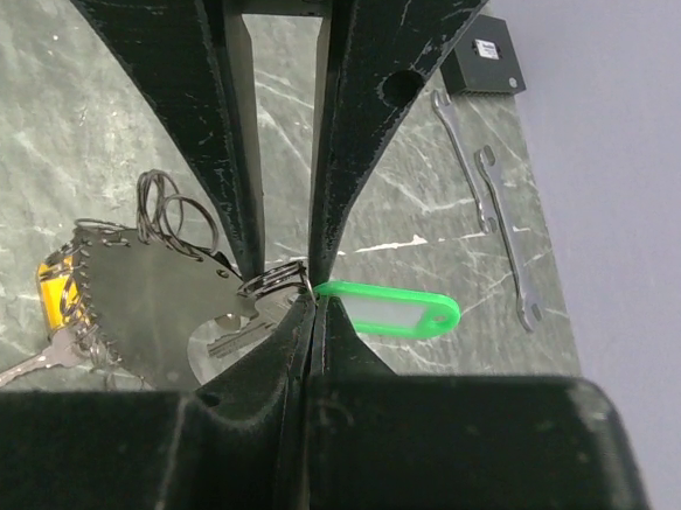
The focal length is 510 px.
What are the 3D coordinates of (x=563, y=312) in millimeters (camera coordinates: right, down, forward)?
(294, 75, 669)

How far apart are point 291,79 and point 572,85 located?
42.2 cm

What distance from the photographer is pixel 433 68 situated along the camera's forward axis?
90 mm

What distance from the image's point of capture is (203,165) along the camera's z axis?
4.29 inches

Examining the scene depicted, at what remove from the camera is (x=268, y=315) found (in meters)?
0.161

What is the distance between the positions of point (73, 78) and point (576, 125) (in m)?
0.592

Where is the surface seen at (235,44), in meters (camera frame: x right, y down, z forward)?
(-0.021, -0.041, 0.098)

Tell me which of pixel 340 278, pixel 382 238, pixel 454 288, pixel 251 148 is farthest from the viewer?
pixel 454 288

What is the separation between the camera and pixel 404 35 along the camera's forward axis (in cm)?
8.3

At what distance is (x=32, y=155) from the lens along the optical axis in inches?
10.84

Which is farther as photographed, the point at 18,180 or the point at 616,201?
the point at 616,201

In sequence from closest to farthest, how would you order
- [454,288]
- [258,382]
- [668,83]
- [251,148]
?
[258,382] → [251,148] → [454,288] → [668,83]

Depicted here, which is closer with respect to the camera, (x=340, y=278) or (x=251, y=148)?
(x=251, y=148)

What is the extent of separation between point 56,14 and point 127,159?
9.5cm

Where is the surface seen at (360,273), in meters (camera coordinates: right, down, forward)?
(0.017, 0.016, 0.429)

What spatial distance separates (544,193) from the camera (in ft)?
2.268

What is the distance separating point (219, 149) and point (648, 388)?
68.4 centimetres

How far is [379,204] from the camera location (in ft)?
1.516

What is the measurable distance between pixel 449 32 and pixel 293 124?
34.0cm

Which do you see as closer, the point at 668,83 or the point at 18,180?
the point at 18,180

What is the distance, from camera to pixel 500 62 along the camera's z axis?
636 millimetres

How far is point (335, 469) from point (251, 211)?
0.324 feet

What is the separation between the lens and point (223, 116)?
0.098 metres
